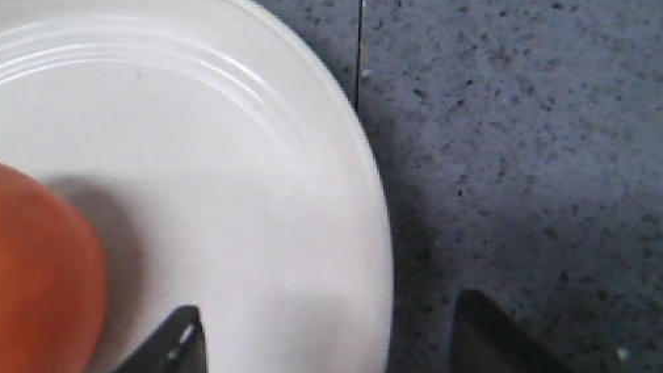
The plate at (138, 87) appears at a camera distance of twenty centimetres.
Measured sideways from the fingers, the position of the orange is seven centimetres left.
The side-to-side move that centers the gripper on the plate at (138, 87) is six centimetres left.
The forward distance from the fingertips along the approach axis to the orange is two centimetres.
